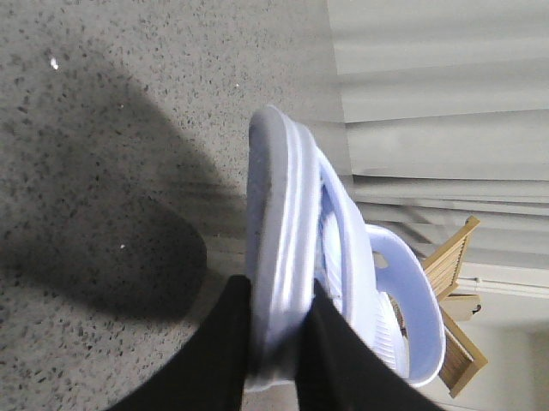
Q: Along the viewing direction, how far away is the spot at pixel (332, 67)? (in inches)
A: 25.7 in.
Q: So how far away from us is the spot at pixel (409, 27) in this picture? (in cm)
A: 62.2 cm.
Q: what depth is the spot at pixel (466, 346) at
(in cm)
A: 83.7 cm.
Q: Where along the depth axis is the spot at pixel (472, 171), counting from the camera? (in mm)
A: 893 mm.
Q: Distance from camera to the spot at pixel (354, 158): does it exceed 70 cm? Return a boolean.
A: True
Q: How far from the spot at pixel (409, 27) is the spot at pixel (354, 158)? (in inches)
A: 13.4 in.
